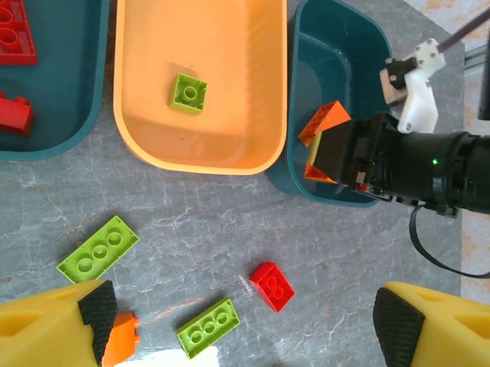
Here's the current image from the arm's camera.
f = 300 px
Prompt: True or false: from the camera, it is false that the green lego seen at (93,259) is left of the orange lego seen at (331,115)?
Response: false

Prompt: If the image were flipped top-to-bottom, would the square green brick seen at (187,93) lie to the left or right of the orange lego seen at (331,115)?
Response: left

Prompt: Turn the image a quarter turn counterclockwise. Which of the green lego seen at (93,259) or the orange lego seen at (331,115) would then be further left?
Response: the orange lego

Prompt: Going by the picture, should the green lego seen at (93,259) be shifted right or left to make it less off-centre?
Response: right

